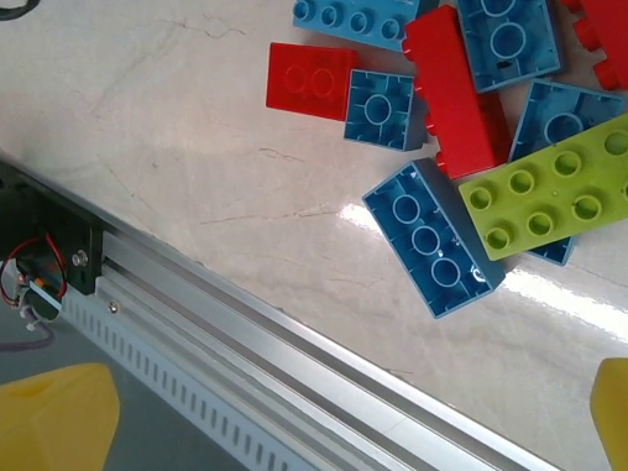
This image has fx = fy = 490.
Input: Looking down from my wrist, is the thin lime green lego off to my left?
Output: no
Input: how far left or right do the fingers have to go to be in line with the blue lego brick at (417, 208)
Report lengths in inches.
Output: 1.2 in right
Input: To center the gripper's aim on the thin lime green lego, which vertical direction in the camera picture?
Output: up
Input: From the tips of the fingers, how far forward along the approach axis is the thin lime green lego? Report lengths in inches.
Output: 3.1 in
Input: Along the direction of approach, how far does the blue lego brick at (417, 208) lie ahead of the tips? Report lengths in inches.
Output: 5.1 in
